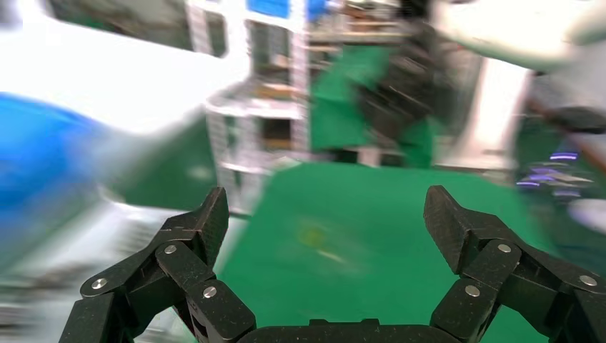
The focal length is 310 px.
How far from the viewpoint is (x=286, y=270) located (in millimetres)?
561

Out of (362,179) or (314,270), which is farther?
(362,179)

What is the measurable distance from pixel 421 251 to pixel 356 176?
280mm

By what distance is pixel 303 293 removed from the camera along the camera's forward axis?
1.702ft

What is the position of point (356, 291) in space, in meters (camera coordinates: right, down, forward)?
(0.089, 0.194, 0.519)

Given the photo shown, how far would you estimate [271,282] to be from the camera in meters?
0.54

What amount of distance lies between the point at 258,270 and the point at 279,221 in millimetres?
136

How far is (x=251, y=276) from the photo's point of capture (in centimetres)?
55.3

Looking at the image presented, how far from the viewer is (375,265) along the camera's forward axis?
0.56 meters

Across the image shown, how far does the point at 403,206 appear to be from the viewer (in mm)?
703

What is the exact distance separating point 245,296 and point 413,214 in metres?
0.39

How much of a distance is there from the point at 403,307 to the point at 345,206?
0.27m

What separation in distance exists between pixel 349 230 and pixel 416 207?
6.75 inches

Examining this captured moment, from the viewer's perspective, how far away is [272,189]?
0.78 meters

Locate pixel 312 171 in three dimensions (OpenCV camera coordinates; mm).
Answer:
(24, -11, 843)

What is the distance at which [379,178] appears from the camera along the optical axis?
803 millimetres

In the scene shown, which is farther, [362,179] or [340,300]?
[362,179]

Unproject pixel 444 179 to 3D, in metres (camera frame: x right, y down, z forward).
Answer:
(0.353, 0.011, 0.780)

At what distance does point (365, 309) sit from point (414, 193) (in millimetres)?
347

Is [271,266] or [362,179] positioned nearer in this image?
[271,266]

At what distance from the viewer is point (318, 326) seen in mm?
73
